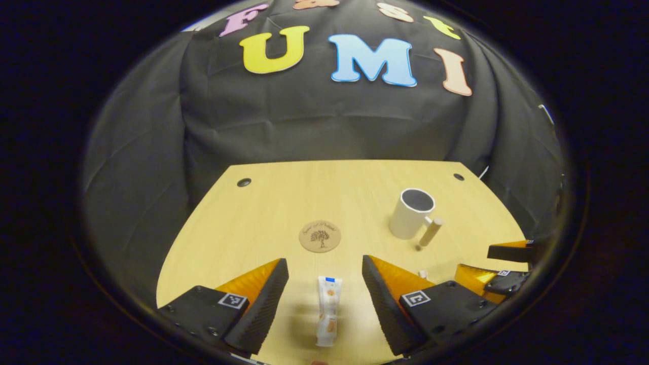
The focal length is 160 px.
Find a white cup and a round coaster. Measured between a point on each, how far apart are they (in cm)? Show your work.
White cup: pixel (416, 204), depth ~ 33.3 cm
Round coaster: pixel (321, 232), depth ~ 36.5 cm
Difference in the image plane ~ 23.3 cm
Depth difference = 36.5 - 33.3 = 3.2 cm
Distance = sqrt(difference in the image plane**2 + depth difference**2) = sqrt(23.3**2 + 3.2**2) = 23.5 cm
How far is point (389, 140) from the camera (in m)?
0.740
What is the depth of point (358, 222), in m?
0.388
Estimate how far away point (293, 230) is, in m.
0.376
